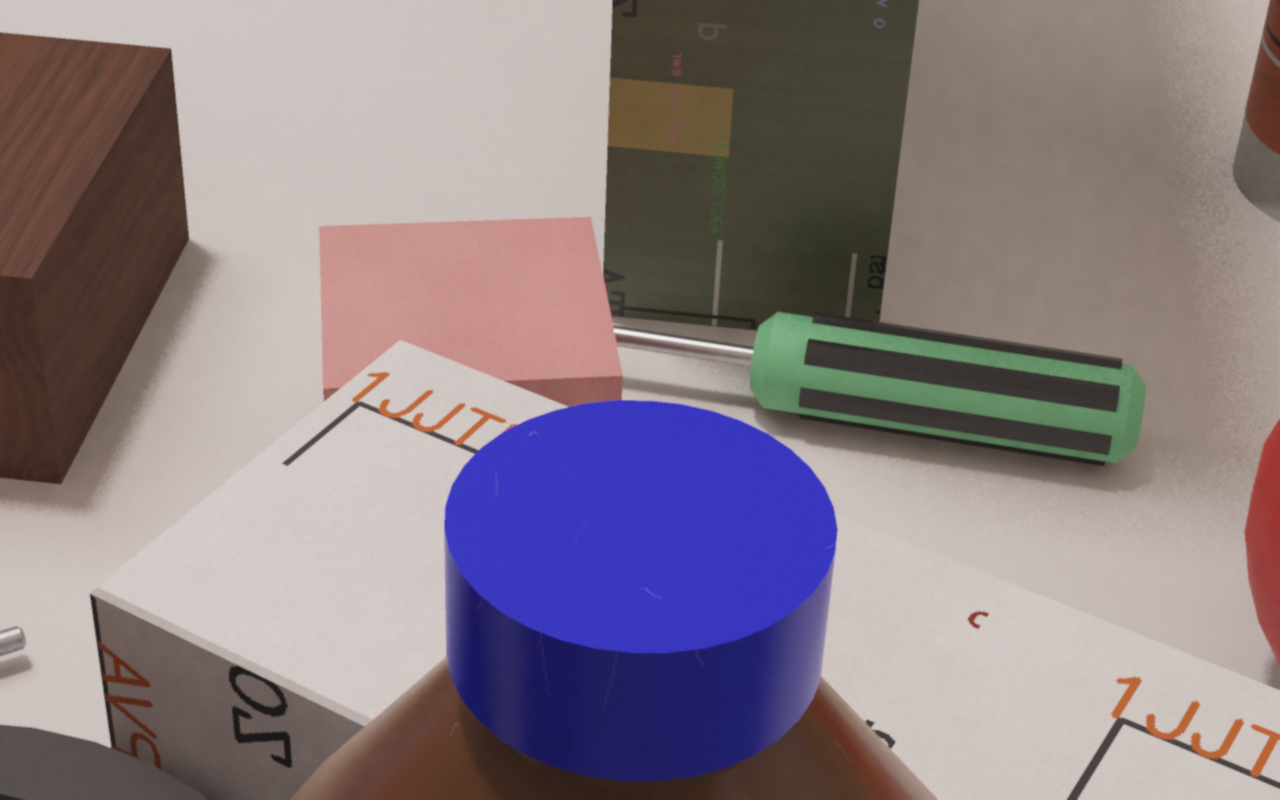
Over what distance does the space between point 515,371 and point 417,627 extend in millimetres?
88

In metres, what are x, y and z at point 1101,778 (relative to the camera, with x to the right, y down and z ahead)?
(0.054, 0.044, 0.267)

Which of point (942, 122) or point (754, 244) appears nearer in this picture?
point (754, 244)

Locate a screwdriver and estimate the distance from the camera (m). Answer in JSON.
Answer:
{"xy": [932, 384], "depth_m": 0.421}

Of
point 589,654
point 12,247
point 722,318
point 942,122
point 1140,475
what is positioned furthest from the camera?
point 942,122

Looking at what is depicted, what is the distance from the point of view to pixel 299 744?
0.28 meters

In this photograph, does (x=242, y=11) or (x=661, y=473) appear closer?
(x=661, y=473)

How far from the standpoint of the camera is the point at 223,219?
1.590 feet

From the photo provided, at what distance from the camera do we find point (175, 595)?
28.6cm

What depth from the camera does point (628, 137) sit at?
0.43m

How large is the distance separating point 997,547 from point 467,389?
0.412 ft

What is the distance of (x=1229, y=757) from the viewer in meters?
0.27

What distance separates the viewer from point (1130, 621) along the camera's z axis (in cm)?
39.4

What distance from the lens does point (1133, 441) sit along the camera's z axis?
0.42 meters

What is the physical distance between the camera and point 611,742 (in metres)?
0.17

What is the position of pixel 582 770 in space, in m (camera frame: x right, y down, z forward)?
(-0.004, 0.028, 0.170)

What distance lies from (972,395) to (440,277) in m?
0.10
